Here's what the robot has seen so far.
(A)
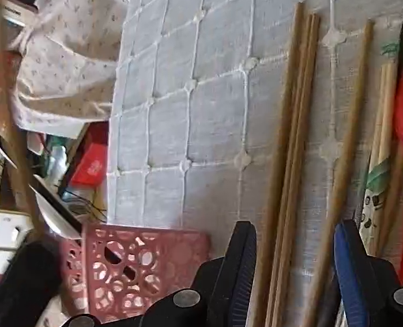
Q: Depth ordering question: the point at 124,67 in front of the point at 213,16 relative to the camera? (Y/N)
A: N
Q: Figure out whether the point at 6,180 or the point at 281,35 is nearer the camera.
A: the point at 281,35
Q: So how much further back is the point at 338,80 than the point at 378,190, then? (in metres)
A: 0.038 m
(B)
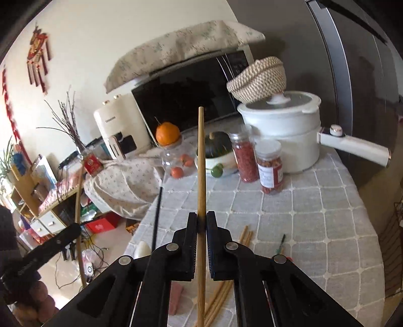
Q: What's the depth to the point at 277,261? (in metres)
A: 0.064 m
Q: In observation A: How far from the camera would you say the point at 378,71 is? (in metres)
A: 0.167 m
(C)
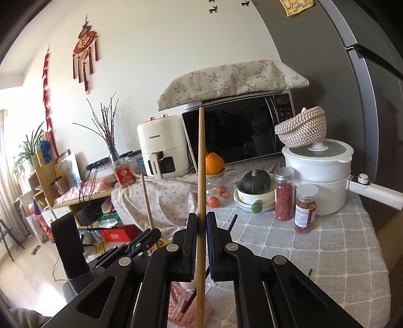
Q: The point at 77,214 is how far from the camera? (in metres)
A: 0.868 m
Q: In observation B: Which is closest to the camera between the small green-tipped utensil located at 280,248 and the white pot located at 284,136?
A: the small green-tipped utensil
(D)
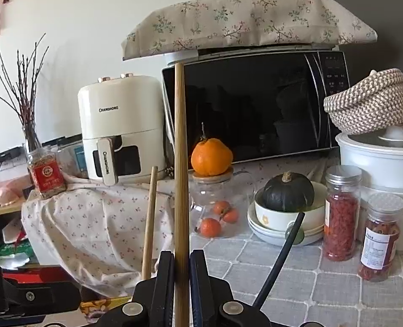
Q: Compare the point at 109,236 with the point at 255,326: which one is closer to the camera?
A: the point at 255,326
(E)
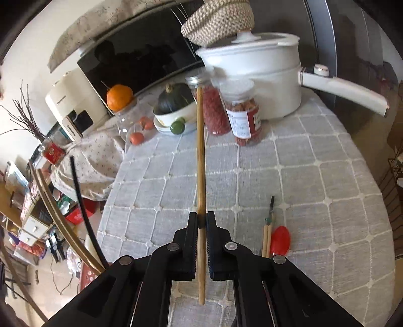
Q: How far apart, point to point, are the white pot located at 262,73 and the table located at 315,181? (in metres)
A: 0.201 m
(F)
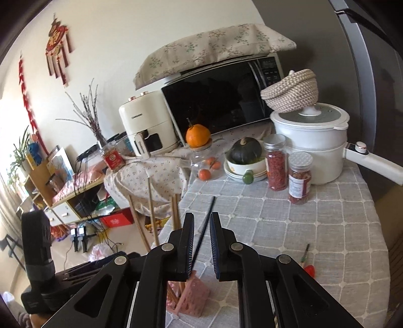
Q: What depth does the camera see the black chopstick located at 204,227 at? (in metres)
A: 0.385 m
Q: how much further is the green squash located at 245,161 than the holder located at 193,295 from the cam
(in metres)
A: 0.255 m
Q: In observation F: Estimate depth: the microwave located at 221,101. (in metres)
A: 0.512 m
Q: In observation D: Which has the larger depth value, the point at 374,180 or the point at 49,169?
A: the point at 49,169
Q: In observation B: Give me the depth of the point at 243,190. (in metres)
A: 0.393 m
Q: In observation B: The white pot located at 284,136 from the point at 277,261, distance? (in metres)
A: 0.306 m
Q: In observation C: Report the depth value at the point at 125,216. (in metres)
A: 0.739 m
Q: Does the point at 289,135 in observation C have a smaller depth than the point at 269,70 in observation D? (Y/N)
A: Y
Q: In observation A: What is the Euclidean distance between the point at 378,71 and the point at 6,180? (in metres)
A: 1.179 m
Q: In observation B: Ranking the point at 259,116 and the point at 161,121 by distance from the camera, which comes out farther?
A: the point at 161,121
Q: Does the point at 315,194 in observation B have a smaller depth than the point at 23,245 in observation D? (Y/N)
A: Y
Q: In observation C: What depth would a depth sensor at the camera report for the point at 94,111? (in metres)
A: 0.864 m
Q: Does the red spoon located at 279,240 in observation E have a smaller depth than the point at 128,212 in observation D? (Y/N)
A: Y
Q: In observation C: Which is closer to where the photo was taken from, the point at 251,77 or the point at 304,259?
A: the point at 304,259
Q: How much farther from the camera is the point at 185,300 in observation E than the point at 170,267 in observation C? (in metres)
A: 0.103 m
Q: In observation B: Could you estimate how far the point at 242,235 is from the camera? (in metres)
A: 0.289 m
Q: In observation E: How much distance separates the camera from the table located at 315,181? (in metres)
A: 0.198 m
